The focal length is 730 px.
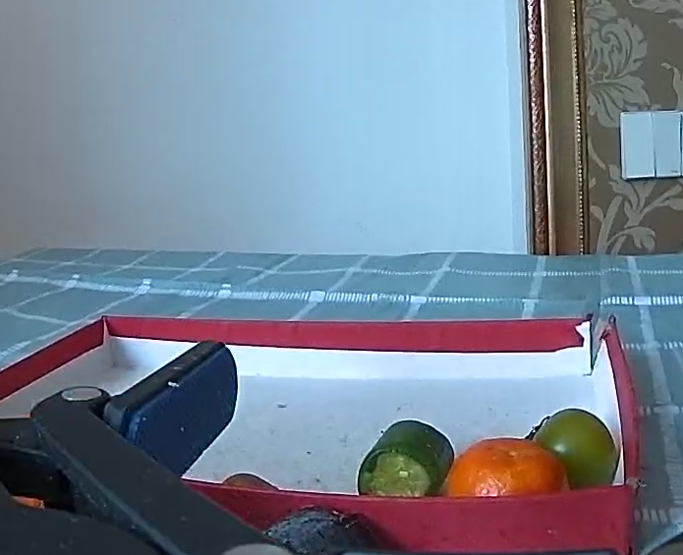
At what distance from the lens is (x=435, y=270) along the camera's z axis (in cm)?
69.0

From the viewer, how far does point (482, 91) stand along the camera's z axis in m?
0.98

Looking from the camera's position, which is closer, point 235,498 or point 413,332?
point 235,498

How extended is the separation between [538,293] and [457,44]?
50.6 centimetres

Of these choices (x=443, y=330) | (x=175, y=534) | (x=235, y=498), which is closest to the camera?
(x=175, y=534)

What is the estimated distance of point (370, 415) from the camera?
1.257ft

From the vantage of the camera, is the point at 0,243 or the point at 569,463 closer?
the point at 569,463

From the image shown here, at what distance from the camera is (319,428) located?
0.37 m

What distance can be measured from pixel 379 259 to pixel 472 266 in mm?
104

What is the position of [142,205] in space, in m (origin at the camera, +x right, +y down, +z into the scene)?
(-0.292, -0.097, 1.046)

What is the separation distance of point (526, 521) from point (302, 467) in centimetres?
12.9

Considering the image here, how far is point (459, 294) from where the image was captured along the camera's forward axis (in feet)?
2.00

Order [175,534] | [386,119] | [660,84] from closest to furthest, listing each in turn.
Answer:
[175,534] → [660,84] → [386,119]

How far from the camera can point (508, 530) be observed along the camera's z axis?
234mm

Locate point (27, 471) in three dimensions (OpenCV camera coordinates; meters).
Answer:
(-0.042, 0.026, 0.088)

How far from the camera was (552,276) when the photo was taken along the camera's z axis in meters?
0.64

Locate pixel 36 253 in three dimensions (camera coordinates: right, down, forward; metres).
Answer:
(-0.392, -0.019, 0.886)

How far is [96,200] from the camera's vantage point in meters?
1.05

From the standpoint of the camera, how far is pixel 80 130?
3.376 ft

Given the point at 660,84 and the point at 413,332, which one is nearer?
the point at 413,332

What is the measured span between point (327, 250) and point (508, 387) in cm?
66.3

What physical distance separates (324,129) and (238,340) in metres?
0.61

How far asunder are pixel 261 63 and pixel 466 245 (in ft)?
1.26
